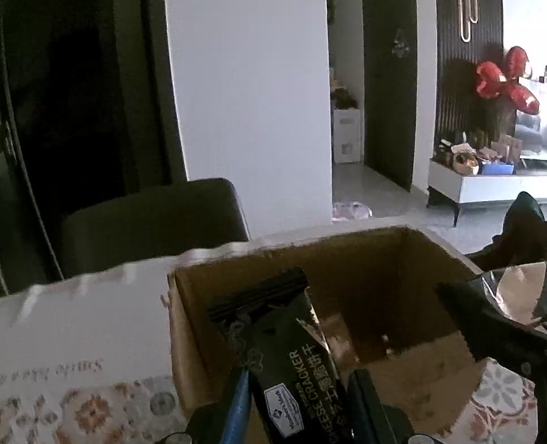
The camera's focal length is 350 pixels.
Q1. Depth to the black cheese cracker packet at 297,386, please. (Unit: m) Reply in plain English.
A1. The depth of the black cheese cracker packet at 297,386 is 0.11 meters.

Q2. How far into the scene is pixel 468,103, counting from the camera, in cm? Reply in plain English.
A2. From where the picture was taken, pixel 468,103 is about 225 centimeters away.

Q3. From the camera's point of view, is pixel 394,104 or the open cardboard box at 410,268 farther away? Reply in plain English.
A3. For the open cardboard box at 410,268 versus pixel 394,104, the deeper object is pixel 394,104.

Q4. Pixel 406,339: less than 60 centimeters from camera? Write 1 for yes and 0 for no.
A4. 1

